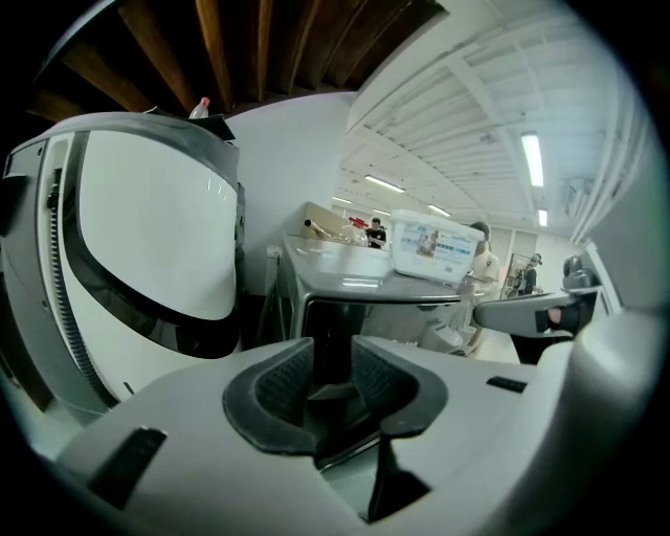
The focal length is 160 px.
please estimate depth for pixel (231, 290)
Measure in inches. 14 inches
Is pixel (332, 296) nearer to the point the photo was taken from than pixel (412, 278)? (yes/no) yes
Is pixel (364, 154) set back farther from the camera than pixel (425, 191)? (yes/no) no
Distance of pixel (332, 296) relative to pixel (231, 290)? Measure in inches. 14 inches
Find the depth of pixel (220, 263). Measure in inches. 11 inches
What depth does the camera see pixel (422, 202) at? Measure in inches. 178 inches
